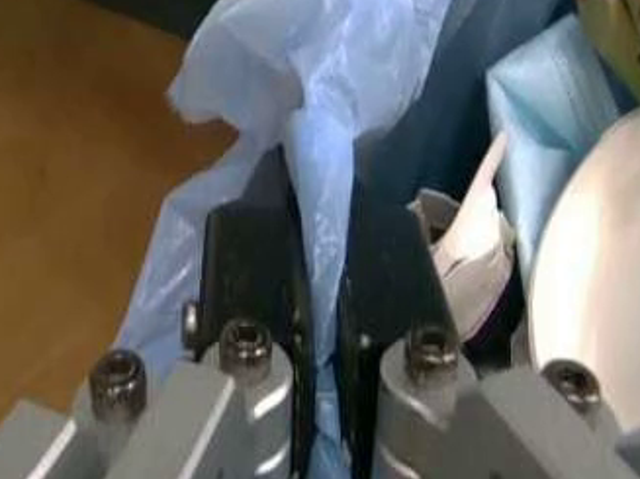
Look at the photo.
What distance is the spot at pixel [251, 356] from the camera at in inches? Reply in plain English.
Around 3.5 inches.
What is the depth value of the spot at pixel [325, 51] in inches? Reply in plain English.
About 4.5 inches.
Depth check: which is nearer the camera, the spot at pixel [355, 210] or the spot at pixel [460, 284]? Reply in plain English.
Looks like the spot at pixel [355, 210].
